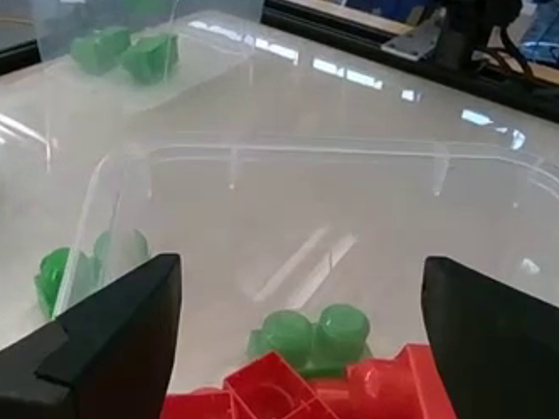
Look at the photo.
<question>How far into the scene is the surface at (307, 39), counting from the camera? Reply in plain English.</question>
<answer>74.5 centimetres or so.</answer>
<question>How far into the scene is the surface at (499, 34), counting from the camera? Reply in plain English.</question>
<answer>68.6 centimetres or so.</answer>
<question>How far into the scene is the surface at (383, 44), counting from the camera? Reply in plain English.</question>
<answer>70.8 centimetres or so.</answer>
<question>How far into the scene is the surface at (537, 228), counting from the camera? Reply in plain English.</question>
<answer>46.1 centimetres or so.</answer>
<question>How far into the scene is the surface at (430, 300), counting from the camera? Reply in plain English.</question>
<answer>10.3 centimetres or so.</answer>
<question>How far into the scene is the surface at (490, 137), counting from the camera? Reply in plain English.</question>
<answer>58.1 centimetres or so.</answer>
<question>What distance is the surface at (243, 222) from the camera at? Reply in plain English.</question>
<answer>Around 41.7 centimetres.</answer>
